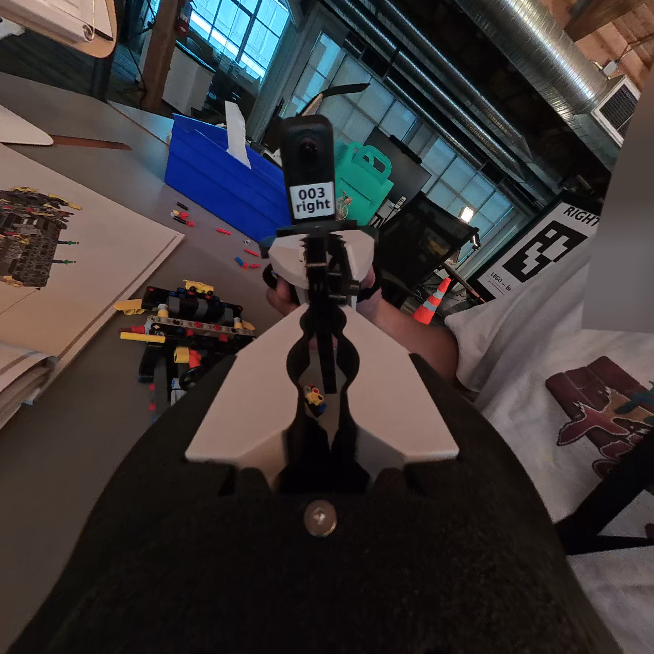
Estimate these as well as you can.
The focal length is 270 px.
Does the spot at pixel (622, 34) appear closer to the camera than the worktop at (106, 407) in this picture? No
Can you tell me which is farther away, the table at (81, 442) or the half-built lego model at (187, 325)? The half-built lego model
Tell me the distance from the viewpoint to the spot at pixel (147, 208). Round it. 37 centimetres
